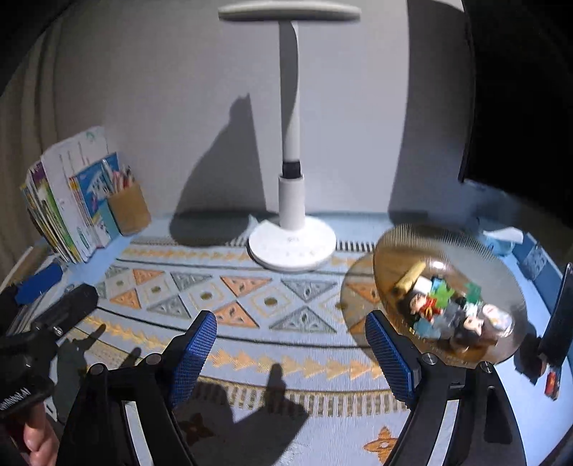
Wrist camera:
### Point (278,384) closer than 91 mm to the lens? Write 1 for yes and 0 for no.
0

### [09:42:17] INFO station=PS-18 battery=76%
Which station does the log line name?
The log line names station PS-18.

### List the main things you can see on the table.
White lamp, patterned cloth, amber bowl of small colourful items, books or papers, pencil holder

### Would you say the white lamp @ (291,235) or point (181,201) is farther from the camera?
point (181,201)

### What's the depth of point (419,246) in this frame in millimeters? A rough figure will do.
335 mm

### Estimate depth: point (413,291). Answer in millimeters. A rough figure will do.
264 mm

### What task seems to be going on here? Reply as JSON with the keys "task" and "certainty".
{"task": "unclear; the gripper is open and empty above a patterned cloth, perhaps about to handle small items on the table", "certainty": "low"}

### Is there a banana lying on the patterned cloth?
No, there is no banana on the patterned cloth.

